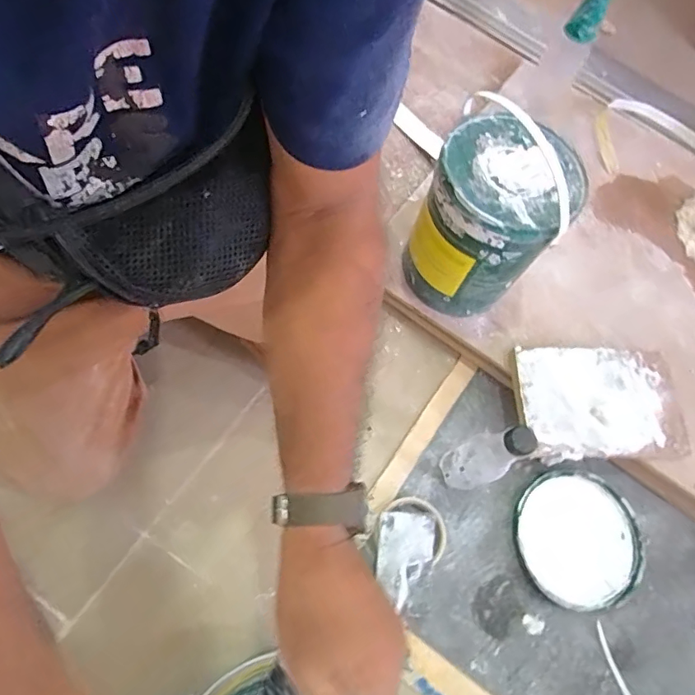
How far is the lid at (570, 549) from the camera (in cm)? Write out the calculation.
Edges: (579, 471), (579, 612)
Physical size ≈ 18.7 cm
Size in the image = 612 − 471 = 141 px
Focal length ≈ 500 px
Depth = focal length × physical size ÷ size in the image = 500 × 18.7 ÷ 141 = 66.3 cm
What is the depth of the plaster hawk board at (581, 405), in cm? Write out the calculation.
Edges: (520, 404), (666, 404)
Physical size ≈ 19.9 cm
Size in the image = 666 − 520 = 146 px
Depth = focal length × physical size ÷ size in the image = 500 × 19.9 ÷ 146 = 68.2 cm
